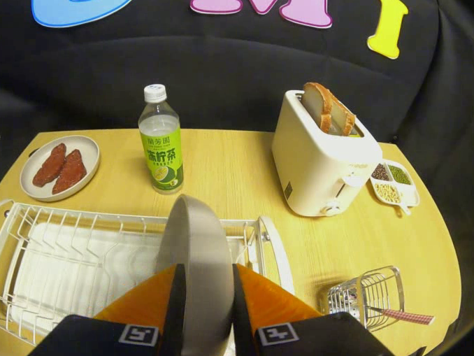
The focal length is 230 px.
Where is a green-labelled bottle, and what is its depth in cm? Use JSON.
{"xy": [160, 140], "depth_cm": 30.5}
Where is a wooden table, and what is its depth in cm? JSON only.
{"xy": [239, 168], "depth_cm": 44.4}
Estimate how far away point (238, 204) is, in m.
0.38
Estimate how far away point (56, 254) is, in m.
0.28
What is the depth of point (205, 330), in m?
0.08
